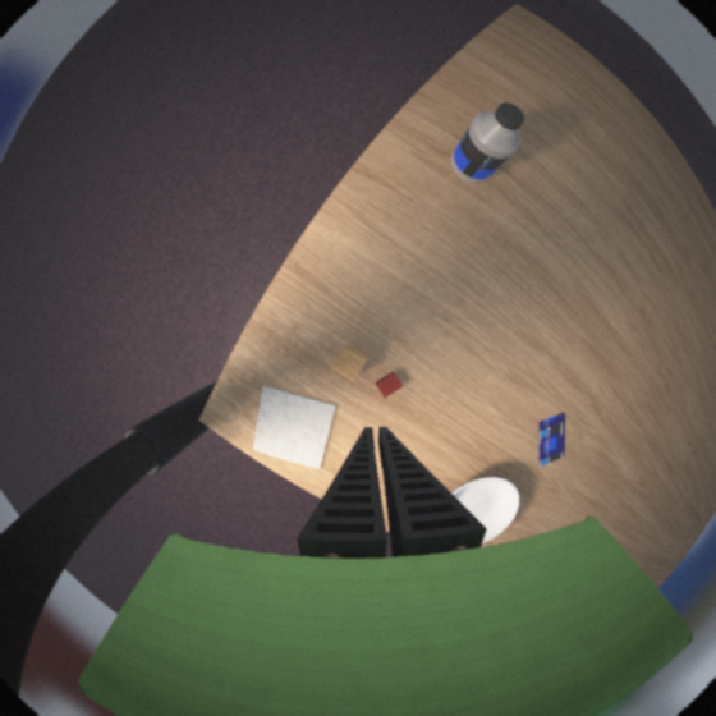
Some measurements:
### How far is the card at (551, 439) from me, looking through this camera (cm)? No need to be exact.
Maybe 40 centimetres.

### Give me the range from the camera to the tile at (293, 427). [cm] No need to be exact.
It's about 40 centimetres away.

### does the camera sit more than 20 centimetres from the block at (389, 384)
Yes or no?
yes

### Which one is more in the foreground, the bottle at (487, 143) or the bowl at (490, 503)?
Looks like the bottle.

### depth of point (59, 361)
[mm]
The depth is 1271 millimetres.

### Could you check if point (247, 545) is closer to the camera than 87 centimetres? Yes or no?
no

